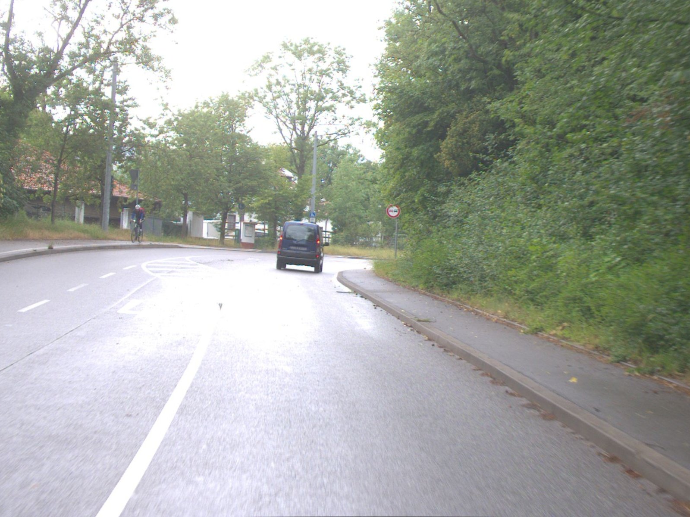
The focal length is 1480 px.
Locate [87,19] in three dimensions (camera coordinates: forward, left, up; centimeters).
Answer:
(6307, 1098, 1012)

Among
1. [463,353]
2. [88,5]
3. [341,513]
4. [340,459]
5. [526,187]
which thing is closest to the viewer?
[341,513]

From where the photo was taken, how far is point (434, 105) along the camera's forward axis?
3895 centimetres

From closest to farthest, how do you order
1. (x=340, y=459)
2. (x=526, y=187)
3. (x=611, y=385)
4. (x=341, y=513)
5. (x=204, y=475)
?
(x=341, y=513) < (x=204, y=475) < (x=340, y=459) < (x=611, y=385) < (x=526, y=187)

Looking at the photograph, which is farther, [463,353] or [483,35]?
[483,35]

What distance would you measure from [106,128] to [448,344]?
1943 inches

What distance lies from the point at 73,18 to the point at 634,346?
49534 mm

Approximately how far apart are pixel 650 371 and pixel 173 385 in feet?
15.2

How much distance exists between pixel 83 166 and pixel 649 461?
5794 centimetres

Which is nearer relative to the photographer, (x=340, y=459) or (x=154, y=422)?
(x=340, y=459)

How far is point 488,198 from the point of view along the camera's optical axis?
3283 centimetres

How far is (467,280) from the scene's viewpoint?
3193 cm

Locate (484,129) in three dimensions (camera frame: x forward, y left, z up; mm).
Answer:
(36415, -3445, 3176)

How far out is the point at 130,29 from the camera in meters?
66.5

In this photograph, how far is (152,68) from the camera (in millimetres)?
64660

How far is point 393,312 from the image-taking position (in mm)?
26678

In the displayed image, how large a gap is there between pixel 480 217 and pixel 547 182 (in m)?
7.55

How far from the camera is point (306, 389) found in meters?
13.8

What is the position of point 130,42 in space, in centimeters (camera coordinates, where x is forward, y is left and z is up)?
(6185, 897, 897)

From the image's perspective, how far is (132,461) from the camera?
31.1ft

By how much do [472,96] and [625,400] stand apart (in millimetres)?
28783

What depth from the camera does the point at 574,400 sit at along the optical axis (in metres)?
12.6

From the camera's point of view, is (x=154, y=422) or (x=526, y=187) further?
(x=526, y=187)
